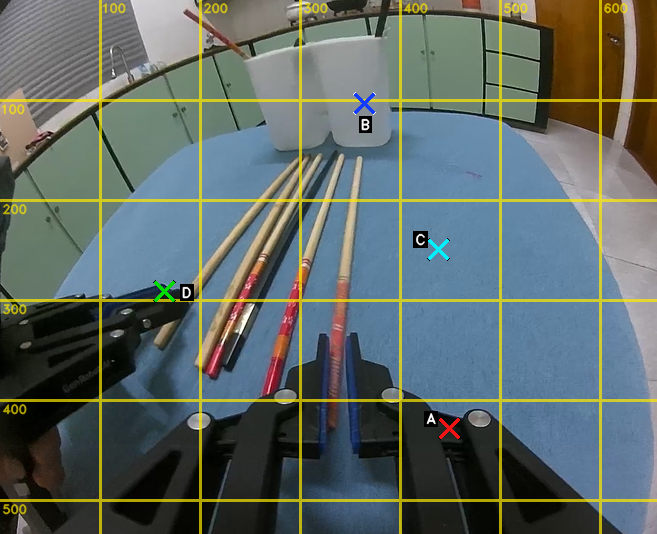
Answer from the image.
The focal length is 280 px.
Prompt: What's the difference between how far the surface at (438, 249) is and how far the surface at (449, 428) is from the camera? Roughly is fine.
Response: 10 cm

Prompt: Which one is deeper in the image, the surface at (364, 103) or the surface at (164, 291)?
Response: the surface at (364, 103)

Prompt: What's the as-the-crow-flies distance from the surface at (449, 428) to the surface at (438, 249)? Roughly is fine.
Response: 12 cm

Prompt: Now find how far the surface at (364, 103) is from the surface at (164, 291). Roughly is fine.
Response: 24 cm

